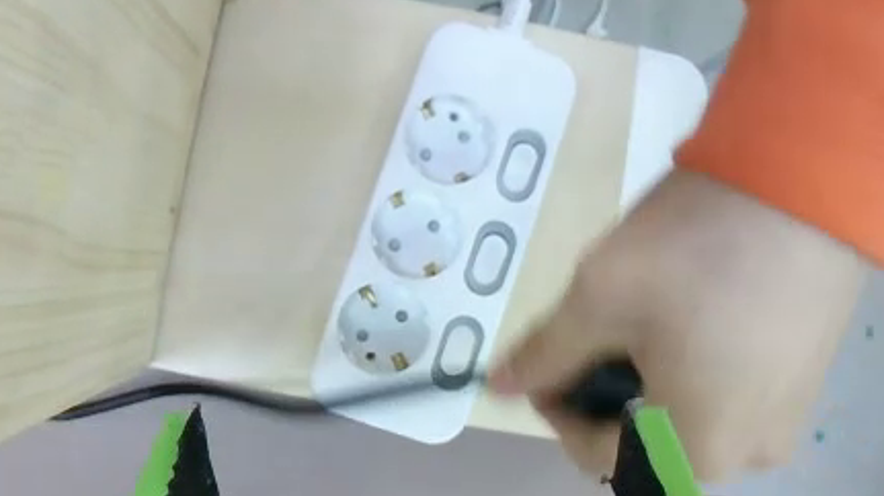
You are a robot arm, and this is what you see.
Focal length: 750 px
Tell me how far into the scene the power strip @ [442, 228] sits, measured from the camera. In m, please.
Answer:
0.309
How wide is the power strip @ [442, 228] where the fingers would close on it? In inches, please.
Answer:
2.6
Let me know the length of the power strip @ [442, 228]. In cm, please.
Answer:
17.8
